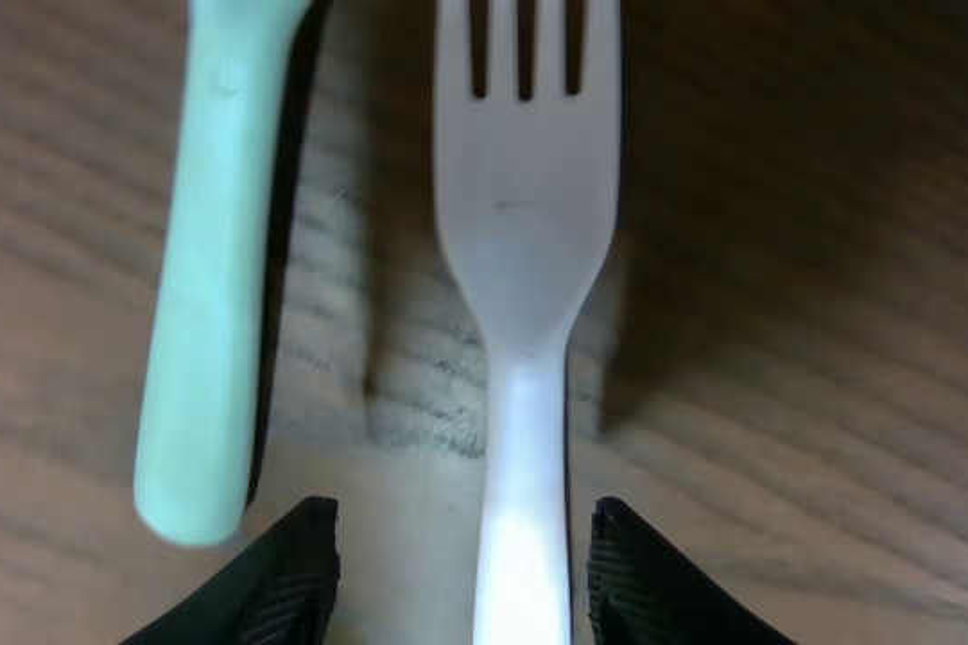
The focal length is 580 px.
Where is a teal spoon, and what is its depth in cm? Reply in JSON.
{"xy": [199, 404], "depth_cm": 10.2}
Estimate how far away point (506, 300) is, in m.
0.091
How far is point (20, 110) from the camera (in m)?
0.089
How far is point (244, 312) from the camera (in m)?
0.096
